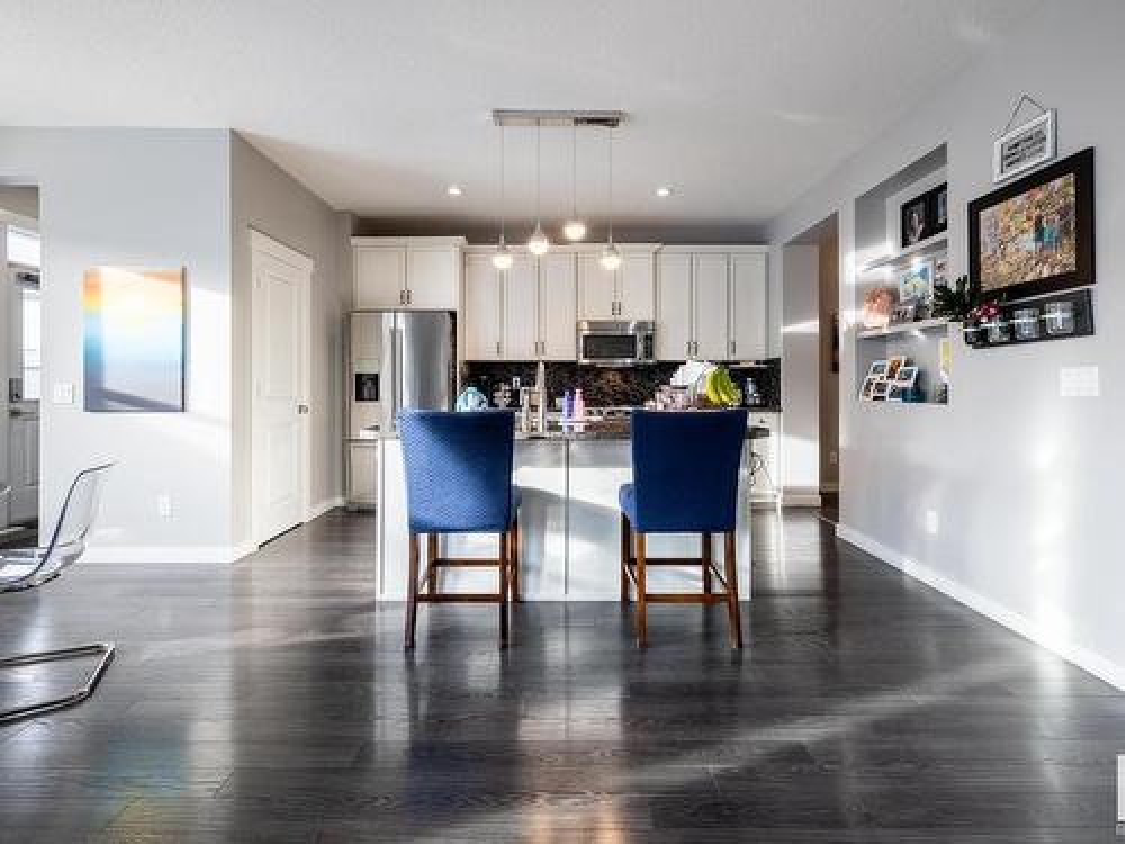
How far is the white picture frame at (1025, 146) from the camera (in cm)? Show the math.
Endpoints: (1055, 110), (995, 182)
True size: about 39.9 cm
Apparent size = sqrt((1055 - 995)^2 + (182 - 110)^2) = 94 px
Focal length: about 750 px
Depth = focal length * true size / apparent size = 750 * 39.9 / 94 = 318.4 cm
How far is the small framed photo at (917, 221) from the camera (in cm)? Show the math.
Endpoints: (914, 198), (914, 244)
True size: about 28.2 cm
Apparent size = 244 - 198 = 46 px
Depth = focal length * true size / apparent size = 750 * 28.2 / 46 = 459.8 cm
